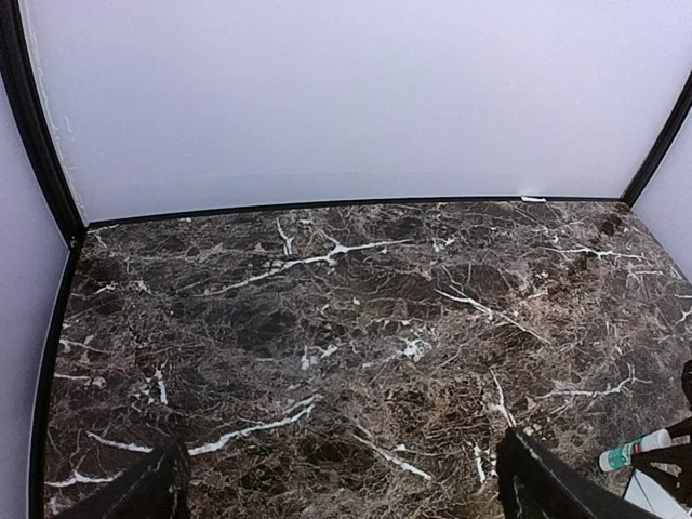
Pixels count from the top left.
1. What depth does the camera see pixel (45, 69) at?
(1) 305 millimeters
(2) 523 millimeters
1
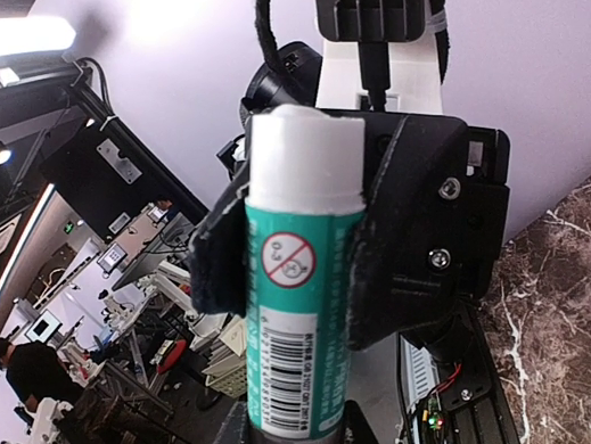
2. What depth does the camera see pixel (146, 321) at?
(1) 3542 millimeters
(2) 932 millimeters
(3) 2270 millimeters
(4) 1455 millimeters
1
